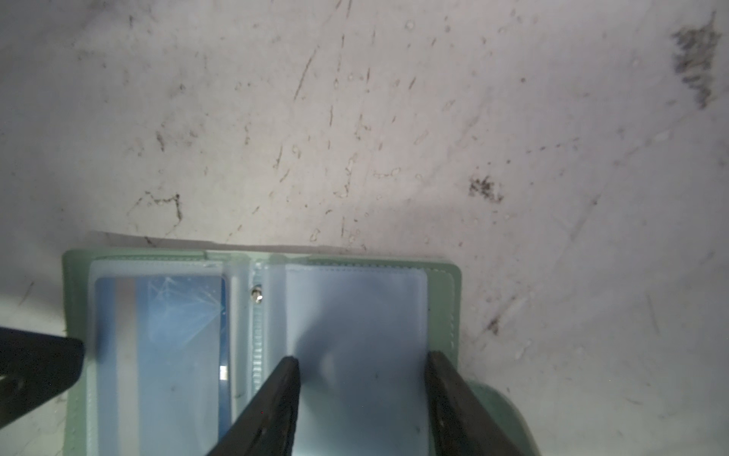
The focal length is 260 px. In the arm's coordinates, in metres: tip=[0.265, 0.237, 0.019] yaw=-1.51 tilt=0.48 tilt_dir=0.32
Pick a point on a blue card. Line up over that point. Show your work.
Blue card: pixel (173, 327)
Where the gripper would land: (363, 361)
Error right in the image: about -0.082 m
Error up in the image: about 0.008 m
Image right, in the arm's axes = (cos(yaw), sin(yaw)) = (cos(-1.51), sin(-1.51)) = (0.061, -0.998)
Image up, in the arm's axes = (-sin(yaw), cos(yaw)) = (0.998, 0.061)
Move = error right * image right + error up * image up = -0.082 * (0.061, -0.998) + 0.008 * (0.998, 0.061) = (0.003, 0.082) m
Target = tip + move = (0.265, 0.237) + (0.003, 0.082) = (0.268, 0.319) m
Length of the move = sqrt(0.003^2 + 0.082^2) = 0.082 m
Lined up before moving (within 0.02 m)? 0.082 >= 0.02, so no
